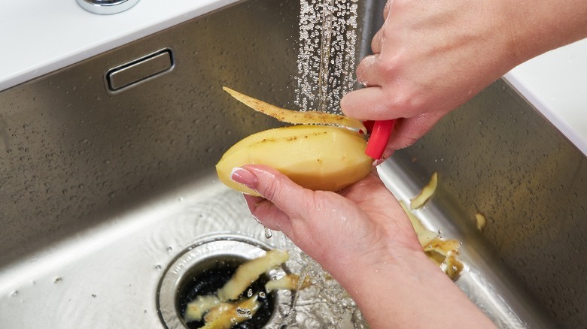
Tell me if the peeled potato at pixel (302,156) would slide into a 10 cm opening without touching the sides. Answer yes or no.
yes
Before I do anything, I need to know how wide the red peeler handle at pixel (378,137) is.
2.2 cm
How long is the rectangular sink slot at pixel (139,70) at its longest point?
6.7 cm
Okay, and how long is the potato peel at pixel (296,115)?
12.2 cm
